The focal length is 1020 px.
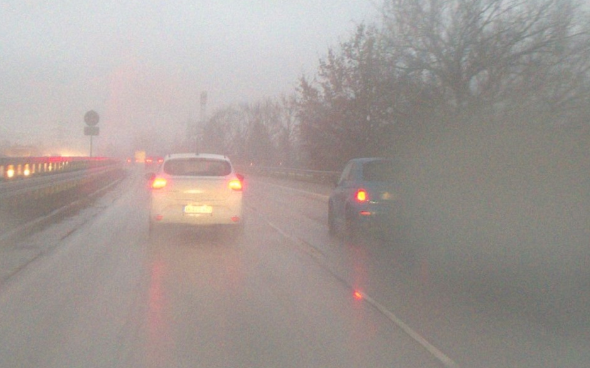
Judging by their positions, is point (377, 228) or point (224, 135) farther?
point (377, 228)

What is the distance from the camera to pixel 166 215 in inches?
668

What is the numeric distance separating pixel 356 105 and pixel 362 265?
8.89 ft

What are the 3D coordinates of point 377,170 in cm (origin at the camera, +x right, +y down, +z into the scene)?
(147, -23, 1820)

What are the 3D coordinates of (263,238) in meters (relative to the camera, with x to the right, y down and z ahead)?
(-0.54, 0.88, 17.11)

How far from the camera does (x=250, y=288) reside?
16.9m

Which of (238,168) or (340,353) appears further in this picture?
(238,168)

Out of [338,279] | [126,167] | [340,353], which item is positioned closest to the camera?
[340,353]

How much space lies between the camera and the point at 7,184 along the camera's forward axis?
2356 centimetres

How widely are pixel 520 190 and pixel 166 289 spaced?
6386mm

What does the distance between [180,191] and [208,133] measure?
1051 mm

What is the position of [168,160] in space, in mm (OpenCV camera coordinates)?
(-2155, -377, 17171)

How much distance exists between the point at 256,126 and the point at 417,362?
32.4ft

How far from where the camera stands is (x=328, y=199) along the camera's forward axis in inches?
718

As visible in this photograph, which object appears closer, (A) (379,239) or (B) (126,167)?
(B) (126,167)

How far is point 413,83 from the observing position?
18206 mm

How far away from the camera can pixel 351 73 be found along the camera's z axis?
709 inches

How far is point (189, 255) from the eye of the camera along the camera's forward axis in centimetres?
1696

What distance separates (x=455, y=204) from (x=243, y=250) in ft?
12.9

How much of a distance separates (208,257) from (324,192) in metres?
2.53

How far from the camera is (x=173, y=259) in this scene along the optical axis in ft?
55.6

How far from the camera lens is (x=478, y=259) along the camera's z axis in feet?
59.9

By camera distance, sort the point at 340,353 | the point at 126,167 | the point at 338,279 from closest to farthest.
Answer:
the point at 340,353 → the point at 126,167 → the point at 338,279
